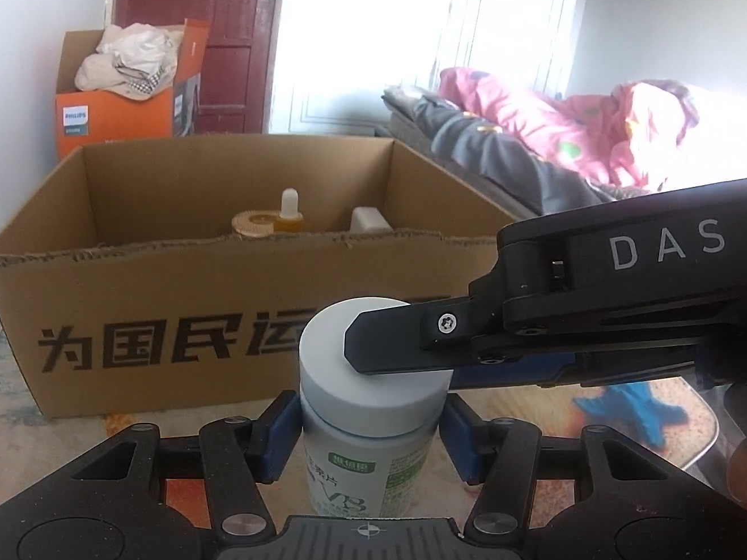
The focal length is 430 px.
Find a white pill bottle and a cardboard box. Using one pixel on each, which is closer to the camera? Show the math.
White pill bottle: pixel (367, 428), depth ≈ 11.1 cm
Cardboard box: pixel (128, 295), depth ≈ 17.1 cm
Compare the depths: 11.1 < 17.1
Answer: white pill bottle
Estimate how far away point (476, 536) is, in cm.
5.9
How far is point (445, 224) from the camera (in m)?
0.324
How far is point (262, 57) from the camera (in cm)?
167.0
